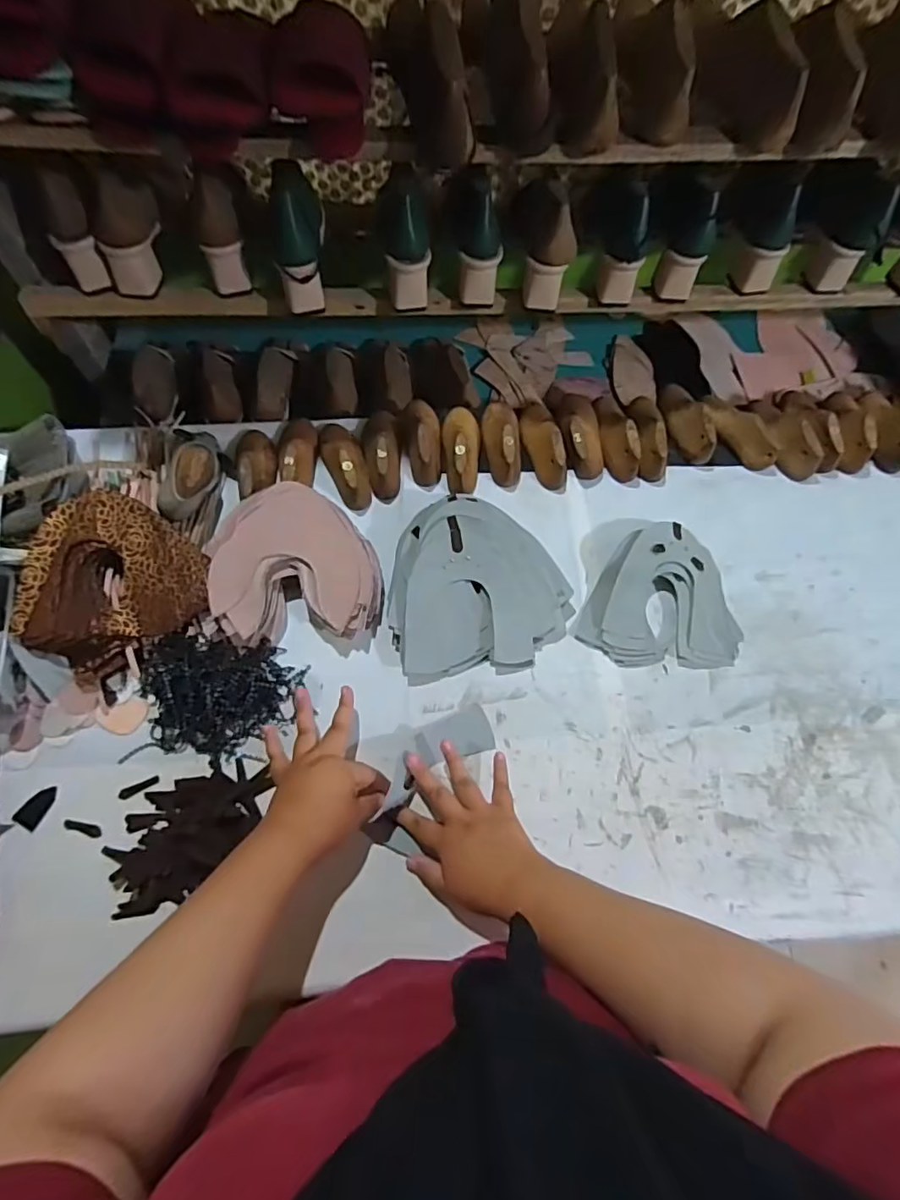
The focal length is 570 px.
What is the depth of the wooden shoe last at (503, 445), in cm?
78.0
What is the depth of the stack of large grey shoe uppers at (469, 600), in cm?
68.1
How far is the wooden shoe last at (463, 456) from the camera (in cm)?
77.2
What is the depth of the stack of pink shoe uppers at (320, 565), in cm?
68.2
